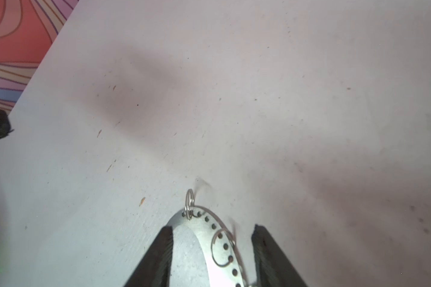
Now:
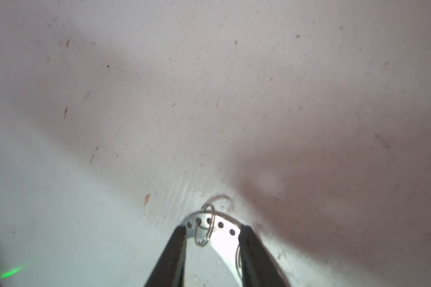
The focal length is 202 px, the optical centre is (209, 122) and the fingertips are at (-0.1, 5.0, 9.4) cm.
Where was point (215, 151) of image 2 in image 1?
[197, 167]
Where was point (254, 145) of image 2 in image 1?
[222, 165]
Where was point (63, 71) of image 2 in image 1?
[105, 105]
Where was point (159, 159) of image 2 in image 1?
[157, 171]
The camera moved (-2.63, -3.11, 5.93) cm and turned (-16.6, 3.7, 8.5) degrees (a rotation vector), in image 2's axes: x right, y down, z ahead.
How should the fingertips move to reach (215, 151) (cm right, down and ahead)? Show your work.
Match in image 1: (197, 167)
Lens distortion: small
With the camera's turn undone = (197, 167) rotated by (16.6, -3.7, -8.5) degrees = (187, 110)
Shift in y = 110 - 151 = -41 px
Pixels from centre = 110 - 122 = -12 px
Depth = (focal length · move down - pixels from centre · move ahead) / shift = (202 · (-3.11) - (-12) · 5.93) / (-41) = (-628.22 - (-71.16)) / (-41) = -557.06 / (-41) = 13.6 cm
Right of the camera ≈ 0.4 cm
Down from the camera ≈ 1.8 cm
Offset = (right, down, depth) - fingertips = (0.4, 1.8, 13.6) - (-0.1, 5.0, 9.4) = (0.5, -3.2, 4.2) cm
Between the fingers? no
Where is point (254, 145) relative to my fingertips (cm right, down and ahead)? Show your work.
Match in image 1: (222, 165)
Lens distortion: small
With the camera's turn undone = (222, 165) rotated by (16.6, -3.7, -8.5) degrees = (211, 105)
Shift in x = 211 - 254 = -43 px
Pixels from centre = 211 - 209 = 2 px
Depth = (focal length · move right - pixels from centre · move ahead) / shift = (202 · (-2.63) - 2 · 5.93) / (-43) = (-531.26 - 11.86) / (-43) = -543.12 / (-43) = 12.6 cm
Right of the camera = (x - centre x) · depth / focal length = (254 - 209) · 12.6 / 202 = 2.8 cm
Down from the camera = (y - centre y) · depth / focal length = (145 - 122) · 12.6 / 202 = 1.4 cm
Offset = (right, down, depth) - fingertips = (2.8, 1.4, 12.6) - (-0.1, 5.0, 9.4) = (2.9, -3.6, 3.2) cm
Between the fingers? no
